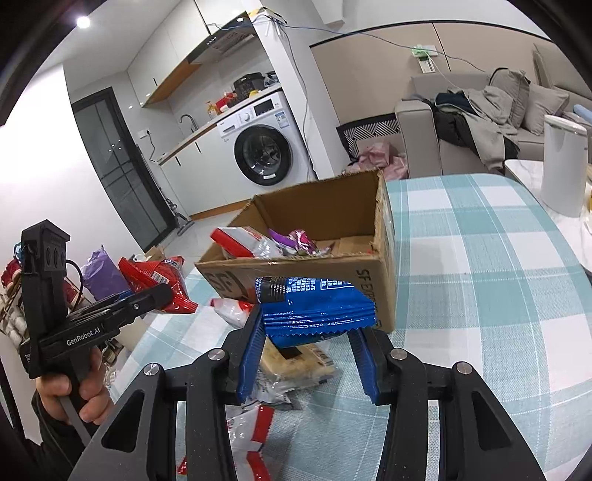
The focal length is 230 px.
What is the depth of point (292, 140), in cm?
151.2
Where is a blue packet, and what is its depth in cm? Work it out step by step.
Location: (303, 309)
Edges: (312, 278), (321, 340)
Apparent size = sqrt((321 - 312)**2 + (340 - 278)**2) = 63 px
True size ~ 2.8 cm
Depth = focal length * true size / apparent size = 230 * 2.8 / 63 = 10.2 cm
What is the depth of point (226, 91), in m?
1.778
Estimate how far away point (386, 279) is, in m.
0.160
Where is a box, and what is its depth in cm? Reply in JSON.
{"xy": [346, 211], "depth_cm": 31.2}
